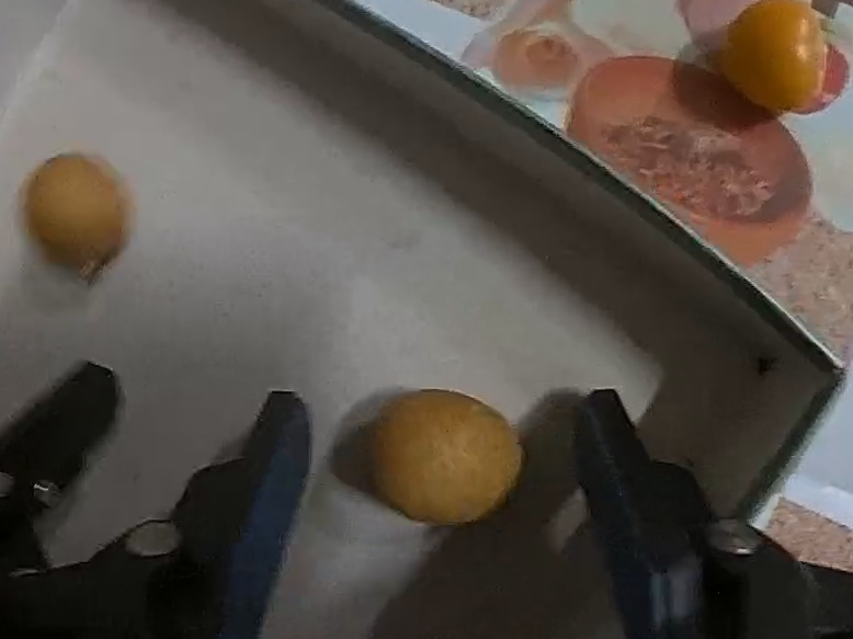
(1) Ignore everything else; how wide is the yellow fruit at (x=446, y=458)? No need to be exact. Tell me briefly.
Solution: About 3cm across.
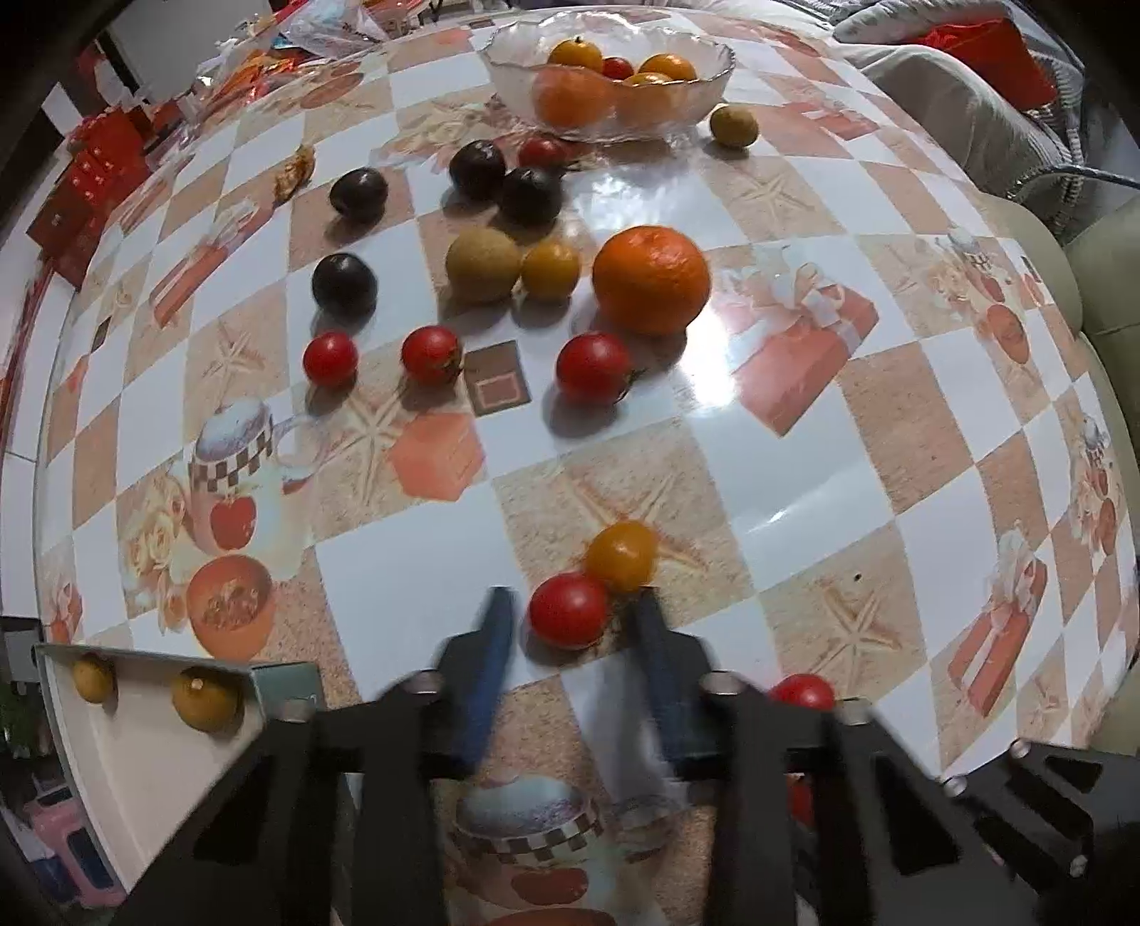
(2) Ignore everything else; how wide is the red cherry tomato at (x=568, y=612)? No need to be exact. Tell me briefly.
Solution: About 2cm across.
